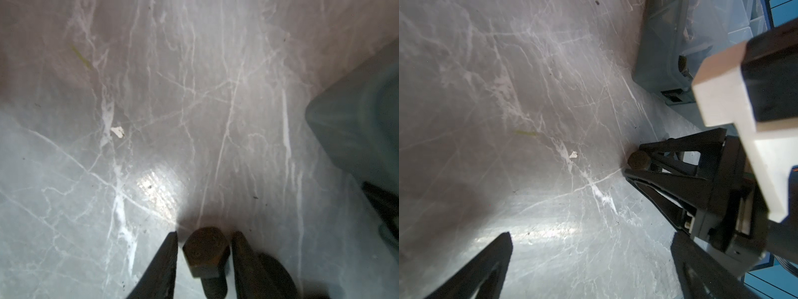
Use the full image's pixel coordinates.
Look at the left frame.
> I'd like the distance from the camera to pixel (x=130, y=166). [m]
0.100 m
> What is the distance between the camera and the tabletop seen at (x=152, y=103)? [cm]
9.2 cm
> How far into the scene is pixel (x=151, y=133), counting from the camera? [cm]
9.5 cm
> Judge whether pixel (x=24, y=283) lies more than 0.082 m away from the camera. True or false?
true
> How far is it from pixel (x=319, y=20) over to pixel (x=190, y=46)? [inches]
2.4 in
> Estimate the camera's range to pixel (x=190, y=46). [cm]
8.5 cm
